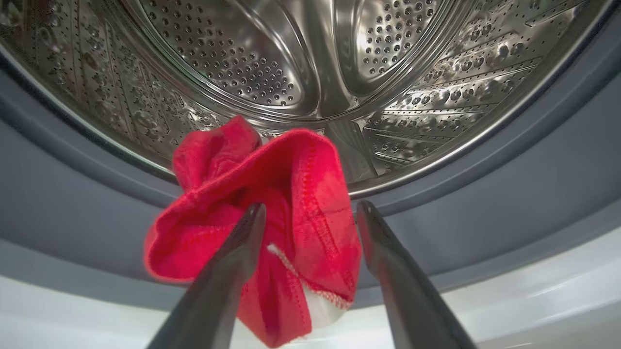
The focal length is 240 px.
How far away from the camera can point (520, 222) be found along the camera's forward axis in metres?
0.132

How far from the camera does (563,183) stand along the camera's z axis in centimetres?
12.8

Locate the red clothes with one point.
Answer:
(300, 194)

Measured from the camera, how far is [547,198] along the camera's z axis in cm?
13.0

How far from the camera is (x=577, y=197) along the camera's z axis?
0.395 ft

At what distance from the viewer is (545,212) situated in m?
0.128

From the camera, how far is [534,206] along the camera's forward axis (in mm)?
132
